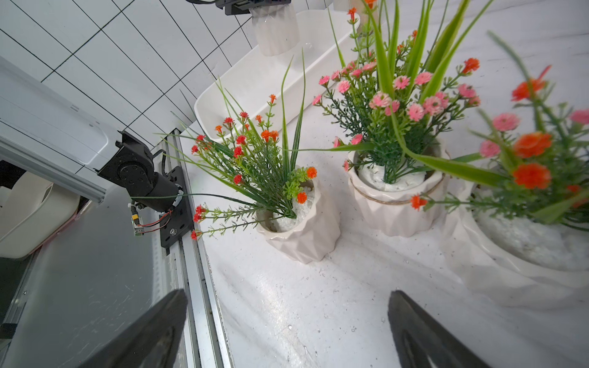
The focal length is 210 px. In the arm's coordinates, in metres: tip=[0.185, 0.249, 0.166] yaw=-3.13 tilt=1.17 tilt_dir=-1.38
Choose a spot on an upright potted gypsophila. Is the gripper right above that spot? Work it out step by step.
Upright potted gypsophila: at (275, 30)
Going straight down, the gripper lands at: (346, 332)
Error right in the image ≈ -0.035 m
Error up in the image ≈ 0.436 m
Image right, in the arm's axes = (cos(yaw), sin(yaw)) = (cos(-3.13), sin(-3.13)) = (-1.000, -0.012)
Image up, in the arm's axes = (-sin(yaw), cos(yaw)) = (0.012, -1.000)
Move = error right · image right + error up · image up = -0.035 · (-1.000, -0.012) + 0.436 · (0.012, -1.000) = (0.040, -0.436) m
Goal = tip + move = (0.185, 0.249) + (0.040, -0.436) = (0.225, -0.187) m
Length of the move = √(0.040² + (-0.436)²) = 0.438 m
Lined up (within 0.02 m)? 0.438 ≥ 0.02, so no
